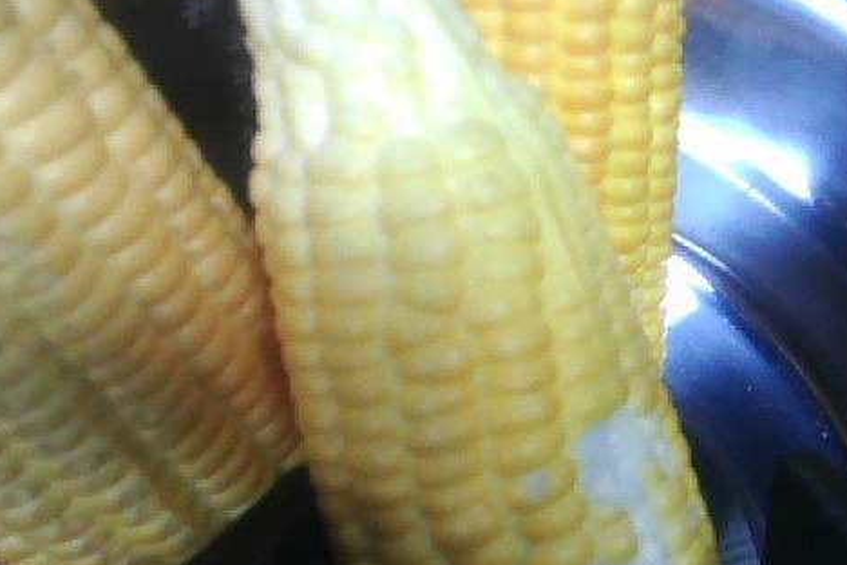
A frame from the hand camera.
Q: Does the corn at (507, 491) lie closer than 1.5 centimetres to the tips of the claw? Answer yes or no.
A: no
